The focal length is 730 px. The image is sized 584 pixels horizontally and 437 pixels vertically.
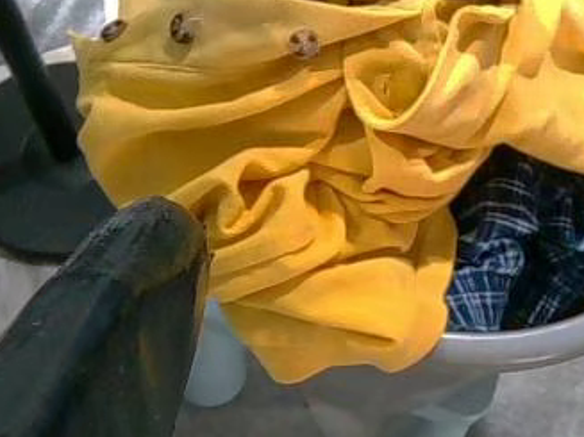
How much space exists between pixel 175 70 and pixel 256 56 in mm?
34

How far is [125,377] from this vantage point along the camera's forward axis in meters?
0.075

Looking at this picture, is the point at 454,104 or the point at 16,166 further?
the point at 16,166

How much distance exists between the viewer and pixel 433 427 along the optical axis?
0.698m

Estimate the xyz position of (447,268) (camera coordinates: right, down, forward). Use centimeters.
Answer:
(7.0, 2.3, 32.4)

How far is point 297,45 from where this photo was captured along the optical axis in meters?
0.281

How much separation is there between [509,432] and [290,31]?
74.3 centimetres

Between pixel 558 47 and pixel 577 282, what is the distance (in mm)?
119

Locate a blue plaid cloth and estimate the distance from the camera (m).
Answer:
[554,241], 0.354 m

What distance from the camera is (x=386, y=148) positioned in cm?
28.1

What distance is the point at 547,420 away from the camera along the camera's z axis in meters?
0.892

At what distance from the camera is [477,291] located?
335 millimetres

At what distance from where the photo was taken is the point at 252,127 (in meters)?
0.294

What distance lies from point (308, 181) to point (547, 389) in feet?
2.405

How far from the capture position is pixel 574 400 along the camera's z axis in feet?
2.966

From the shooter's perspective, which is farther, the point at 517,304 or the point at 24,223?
the point at 24,223

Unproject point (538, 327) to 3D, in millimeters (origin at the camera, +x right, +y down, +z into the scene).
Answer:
(117, 52, 335)

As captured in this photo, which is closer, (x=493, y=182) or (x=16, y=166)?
(x=493, y=182)
